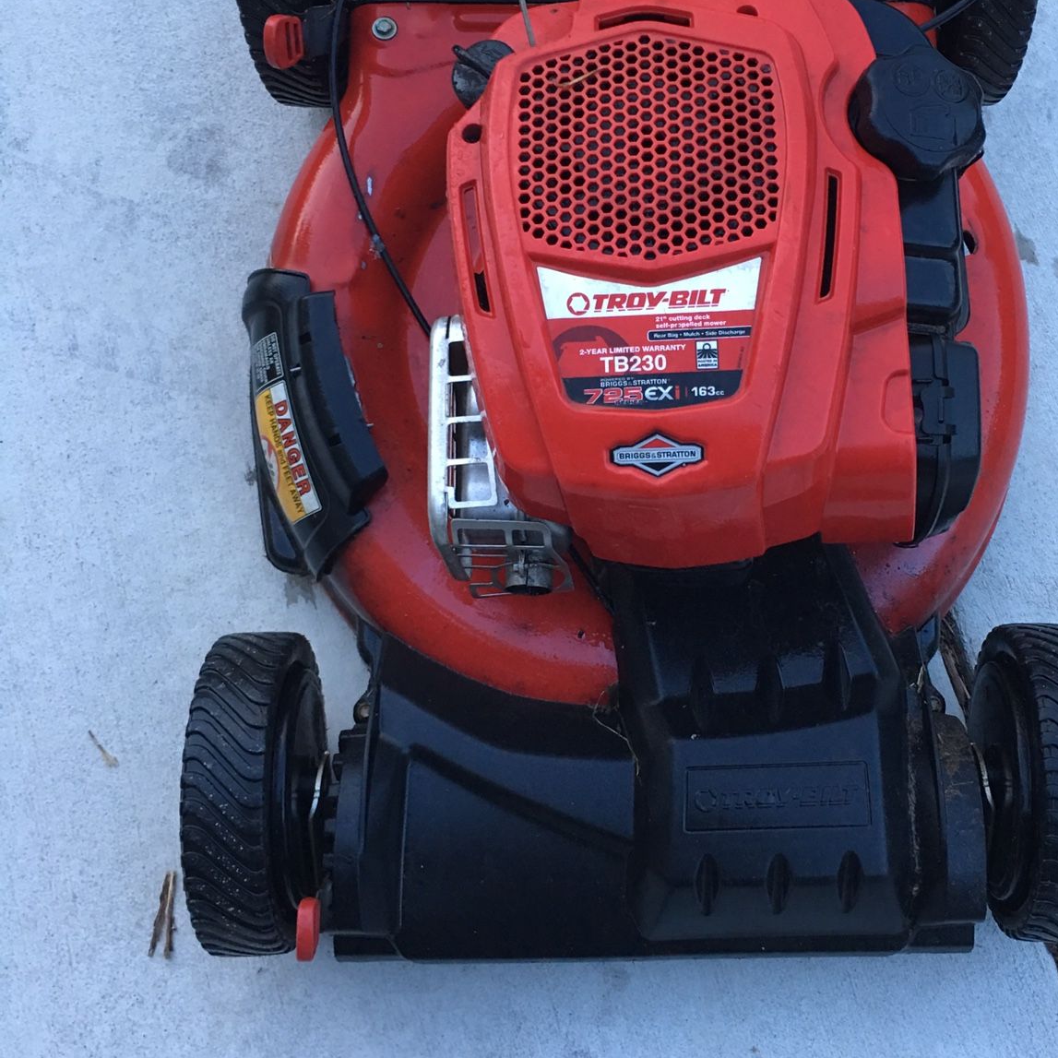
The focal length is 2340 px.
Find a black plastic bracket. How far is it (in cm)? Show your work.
Position in the image: (305, 424)
Edges: (288, 272), (323, 570)
Apparent span = sqrt((323 - 288)^2 + (570 - 272)^2) = 300 px
True span ≈ 18.6 cm
Distance = focal length * true span / apparent span = 2340 * 18.6 / 300 = 145.1 cm
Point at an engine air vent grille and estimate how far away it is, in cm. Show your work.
Position in the image: (648, 147)
Edges: (517, 158), (779, 136)
Apparent span = sqrt((779 - 517)^2 + (158 - 136)^2) = 263 px
True span ≈ 14.0 cm
Distance = focal length * true span / apparent span = 2340 * 14.0 / 263 = 124.6 cm
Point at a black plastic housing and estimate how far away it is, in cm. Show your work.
Position in the image: (673, 803)
Edges: (333, 830), (971, 756)
Apparent span = sqrt((971 - 333)^2 + (830 - 756)^2) = 642 px
True span ≈ 37.3 cm
Distance = focal length * true span / apparent span = 2340 * 37.3 / 642 = 136.0 cm
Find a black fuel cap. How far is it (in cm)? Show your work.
Position in the image: (914, 102)
Edges: (868, 2), (948, 173)
Apparent span = sqrt((948 - 868)^2 + (173 - 2)^2) = 189 px
True span ≈ 10.4 cm
Distance = focal length * true span / apparent span = 2340 * 10.4 / 189 = 128.8 cm
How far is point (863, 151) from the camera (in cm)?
128.4
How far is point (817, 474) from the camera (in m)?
1.239
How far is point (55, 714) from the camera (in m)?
1.569
